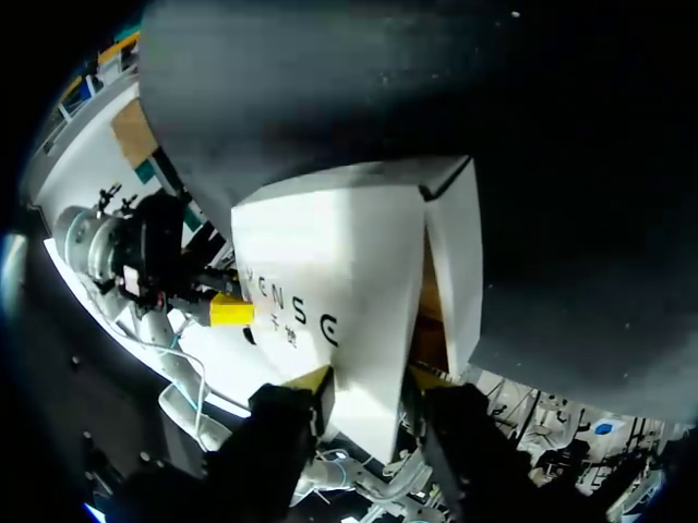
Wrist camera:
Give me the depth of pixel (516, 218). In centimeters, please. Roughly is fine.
8
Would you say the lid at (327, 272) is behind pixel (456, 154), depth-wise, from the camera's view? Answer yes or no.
Yes
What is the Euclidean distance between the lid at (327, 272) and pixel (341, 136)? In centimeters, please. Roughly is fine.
7
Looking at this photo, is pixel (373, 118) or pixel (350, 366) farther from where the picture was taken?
pixel (350, 366)
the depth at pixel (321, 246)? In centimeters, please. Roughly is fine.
10
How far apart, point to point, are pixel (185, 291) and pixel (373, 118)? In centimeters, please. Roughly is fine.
22
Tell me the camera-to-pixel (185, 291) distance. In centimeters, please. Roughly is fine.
17
